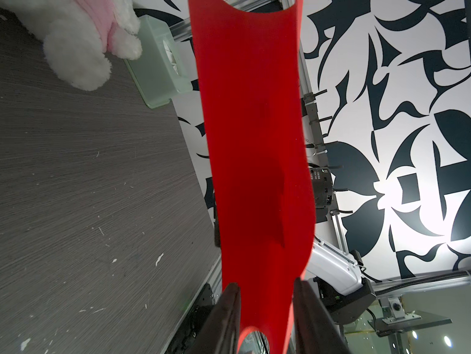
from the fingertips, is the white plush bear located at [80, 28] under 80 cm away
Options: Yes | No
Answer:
Yes
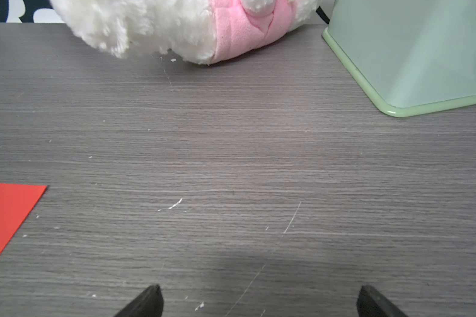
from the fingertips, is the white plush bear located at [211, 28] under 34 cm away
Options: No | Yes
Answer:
Yes
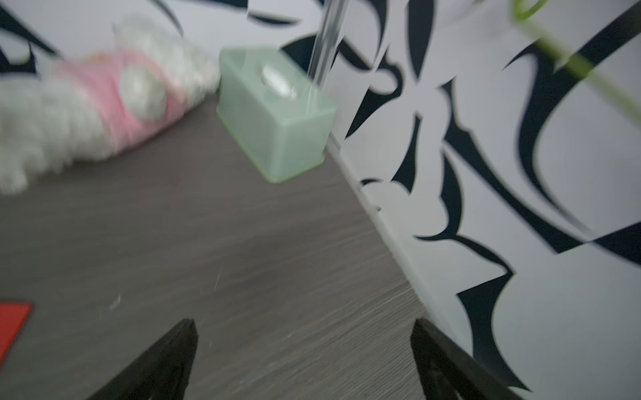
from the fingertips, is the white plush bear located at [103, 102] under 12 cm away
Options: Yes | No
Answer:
No
